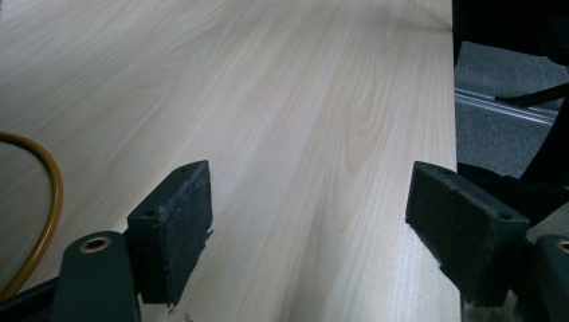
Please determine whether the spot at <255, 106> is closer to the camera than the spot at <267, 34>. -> yes
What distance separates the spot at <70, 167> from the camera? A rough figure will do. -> 19 cm
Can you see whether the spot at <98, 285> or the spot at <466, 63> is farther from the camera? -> the spot at <466, 63>
